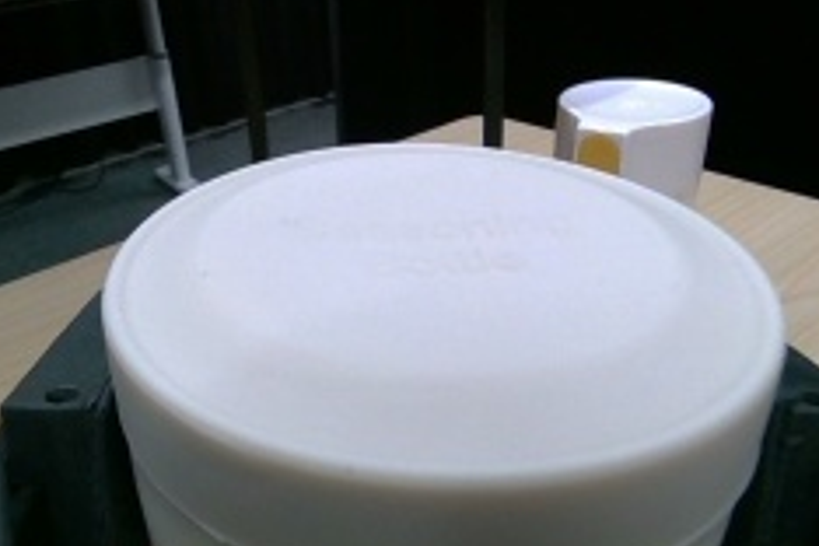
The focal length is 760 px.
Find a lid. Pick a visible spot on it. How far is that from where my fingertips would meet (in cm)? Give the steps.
Where the fingertips would meet: pixel (400, 338), depth ≈ 11.4 cm
Lid: pixel (446, 344), depth ≈ 6.5 cm
Ahead = object depth - fingertip depth = 6.5 - 11.4 = -4.9 cm
Right of the fingertips ≈ 0.0 cm
Down from the fingertips ≈ -0.3 cm
Distance = sqrt(ahead^2 + right^2 + down^2) = sqrt((-4.9)^2 + 0.0^2 + (-0.3)^2) = 4.9 cm
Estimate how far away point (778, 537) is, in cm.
7.5
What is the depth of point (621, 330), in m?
0.07
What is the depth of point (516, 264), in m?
0.08
